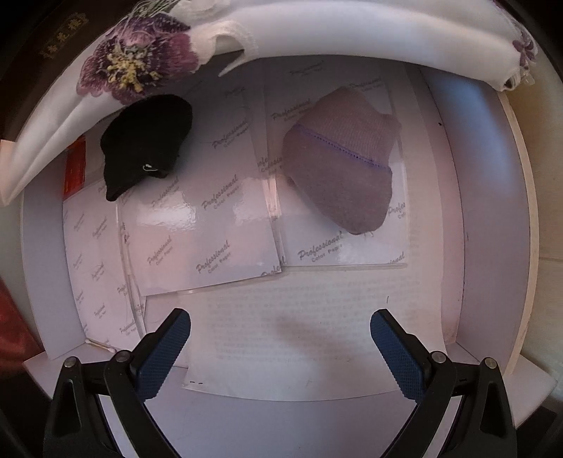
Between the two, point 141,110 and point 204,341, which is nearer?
point 141,110

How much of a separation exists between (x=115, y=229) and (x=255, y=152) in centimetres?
16.9

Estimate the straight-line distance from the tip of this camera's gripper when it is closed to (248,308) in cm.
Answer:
5.4

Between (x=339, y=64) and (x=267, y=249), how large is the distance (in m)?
0.188

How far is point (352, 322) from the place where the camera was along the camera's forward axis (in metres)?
0.161

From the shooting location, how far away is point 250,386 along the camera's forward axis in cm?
17.2

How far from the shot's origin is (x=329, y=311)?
16.3 cm

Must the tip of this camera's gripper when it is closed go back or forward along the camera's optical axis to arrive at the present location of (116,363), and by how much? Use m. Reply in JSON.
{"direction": "back", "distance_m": 0.076}

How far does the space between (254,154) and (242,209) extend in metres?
0.046

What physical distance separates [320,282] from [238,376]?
0.384 ft

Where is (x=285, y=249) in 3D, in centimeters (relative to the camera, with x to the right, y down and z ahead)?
(0.5, 0.8, 16.7)

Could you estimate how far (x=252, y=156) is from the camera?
168 mm

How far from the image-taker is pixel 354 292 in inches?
6.34

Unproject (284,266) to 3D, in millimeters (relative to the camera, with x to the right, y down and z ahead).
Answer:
(4, 21, 168)

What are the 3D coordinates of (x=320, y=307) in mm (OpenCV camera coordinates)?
(32, 53, 164)

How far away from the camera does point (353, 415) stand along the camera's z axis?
0.135 meters

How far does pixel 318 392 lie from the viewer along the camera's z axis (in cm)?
16.3

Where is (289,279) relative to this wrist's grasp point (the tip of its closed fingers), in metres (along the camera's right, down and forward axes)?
(0.007, -0.005, 0.038)

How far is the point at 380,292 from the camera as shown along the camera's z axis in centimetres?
15.8

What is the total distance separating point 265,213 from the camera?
0.168m

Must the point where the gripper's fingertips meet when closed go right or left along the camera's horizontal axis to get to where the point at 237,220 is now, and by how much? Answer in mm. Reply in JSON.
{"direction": "left", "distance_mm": 34}

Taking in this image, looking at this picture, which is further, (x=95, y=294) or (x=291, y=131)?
(x=95, y=294)

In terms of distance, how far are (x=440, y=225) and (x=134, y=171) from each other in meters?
0.253

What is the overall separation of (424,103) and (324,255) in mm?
177
